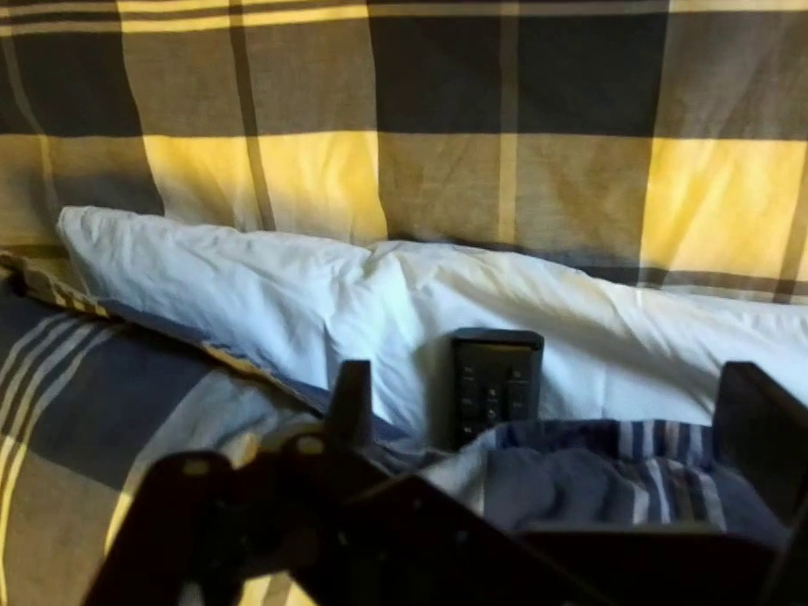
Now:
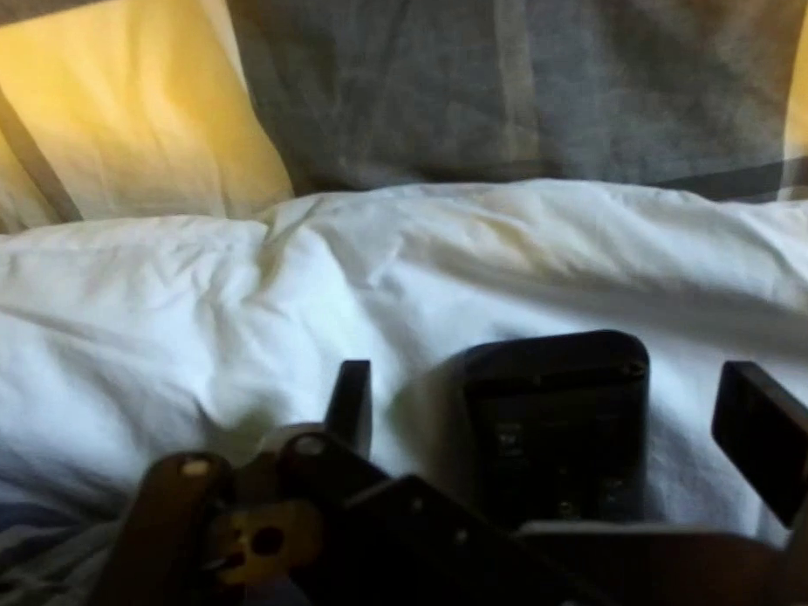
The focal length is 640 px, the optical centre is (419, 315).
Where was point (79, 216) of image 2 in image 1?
[275, 229]
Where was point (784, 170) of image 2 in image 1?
[640, 272]
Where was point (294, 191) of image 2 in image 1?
[388, 237]
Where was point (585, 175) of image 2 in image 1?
[535, 255]
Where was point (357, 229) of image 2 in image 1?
[416, 260]
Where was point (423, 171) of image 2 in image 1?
[454, 238]
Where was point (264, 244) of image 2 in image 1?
[368, 260]
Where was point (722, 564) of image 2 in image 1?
on the gripper
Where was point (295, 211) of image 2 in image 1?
[387, 246]
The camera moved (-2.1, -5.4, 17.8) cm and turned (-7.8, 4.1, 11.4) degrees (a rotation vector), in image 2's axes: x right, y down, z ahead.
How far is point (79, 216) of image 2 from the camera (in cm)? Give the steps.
Match in image 1: (275, 229)
Lens distortion: small
Without the rotation = (275, 229) rotated by (7.8, -4.1, -11.4) degrees = (198, 173)
Shift in x = 198 - 79 = 119 px
Pixels from centre = 198 - 419 = -221 px
Depth = (focal length * move right - pixels from centre * move ahead) / shift = (640 * (-2.1) - (-221) * 17.8) / 119 = (-1344 - (-3933.8)) / 119 = 2589.8 / 119 = 21.8 cm
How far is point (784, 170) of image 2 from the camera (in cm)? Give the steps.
Match in image 1: (640, 272)
Lens distortion: small
Without the rotation = (640, 272) rotated by (7.8, -4.1, -11.4) degrees = (573, 147)
Shift in x = 573 - 784 = -211 px
Pixels from centre = 573 - 419 = 154 px
Depth = (focal length * move right - pixels from centre * move ahead) / shift = (640 * (-2.1) - 154 * 17.8) / (-211) = (-1344 - 2741.2) / (-211) = -4085.2 / (-211) = 19.4 cm
